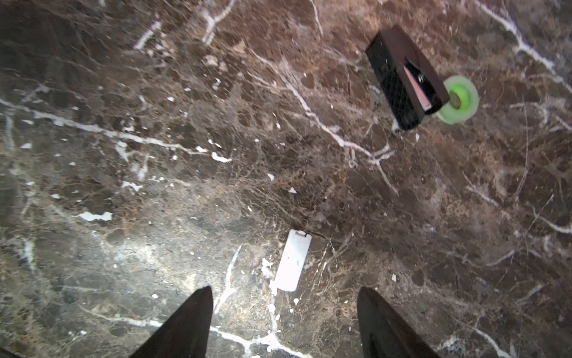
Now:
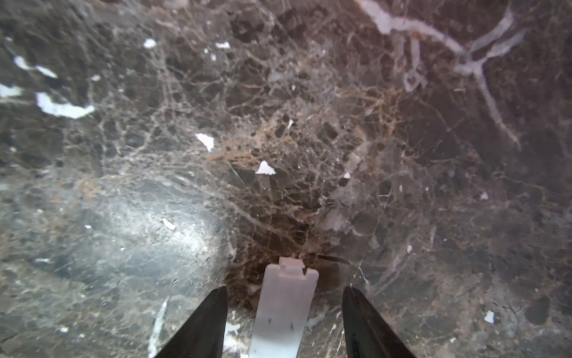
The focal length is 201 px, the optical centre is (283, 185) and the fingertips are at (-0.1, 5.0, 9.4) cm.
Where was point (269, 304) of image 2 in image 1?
[288, 249]
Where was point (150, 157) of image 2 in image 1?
[248, 180]
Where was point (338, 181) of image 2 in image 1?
[322, 199]
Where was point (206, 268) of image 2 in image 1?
[261, 231]
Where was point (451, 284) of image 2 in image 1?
[373, 256]
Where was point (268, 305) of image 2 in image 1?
[288, 249]
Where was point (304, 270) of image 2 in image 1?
[305, 235]
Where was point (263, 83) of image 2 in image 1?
[295, 158]
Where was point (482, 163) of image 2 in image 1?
[383, 199]
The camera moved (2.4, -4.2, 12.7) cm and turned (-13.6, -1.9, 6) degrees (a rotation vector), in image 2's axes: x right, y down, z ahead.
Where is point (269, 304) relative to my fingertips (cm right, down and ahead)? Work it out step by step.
In image 1: (288, 249)
Lens distortion: small
Without the rotation = (288, 249) rotated by (13.6, 1.9, -6) degrees = (298, 198)
Shift in y = 198 - 304 = -106 px
Pixels from centre = 198 - 185 = 13 px
Depth = (focal length × move down - pixels from centre × move ahead) / shift = (201 × (-4.2) - 13 × 12.7) / (-106) = (-844.2 - 165.1) / (-106) = -1009.3 / (-106) = 9.5 cm
Right of the camera ≈ -0.7 cm
Down from the camera ≈ 5.3 cm
From the fingertips = (right, down, depth) - fingertips = (-0.7, 5.3, 9.5) - (-0.1, 5.0, 9.4) = (-0.6, 0.3, 0.1) cm
Is that point where the fingertips would close? yes
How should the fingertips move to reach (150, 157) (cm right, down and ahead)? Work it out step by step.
In image 1: (248, 180)
Lens distortion: small
Without the rotation = (248, 180) rotated by (13.6, 1.9, -6) degrees = (251, 135)
Shift in x = 251 - 150 = 101 px
Pixels from centre = 251 - 283 = -32 px
Depth = (focal length × move right - pixels from centre × move ahead) / shift = (201 × 2.4 - (-32) × 12.7) / 101 = (482.4 - (-406.4)) / 101 = 888.8 / 101 = 8.8 cm
Right of the camera = (x - centre x) × depth / focal length = (150 - 283) × 8.8 / 201 = -5.8 cm
Down from the camera = (y - centre y) × depth / focal length = (157 - 185) × 8.8 / 201 = -1.2 cm
From the fingertips = (right, down, depth) - fingertips = (-5.8, -1.2, 8.8) - (-0.1, 5.0, 9.4) = (-5.7, -6.2, -0.6) cm
Is that point where the fingertips would close? no
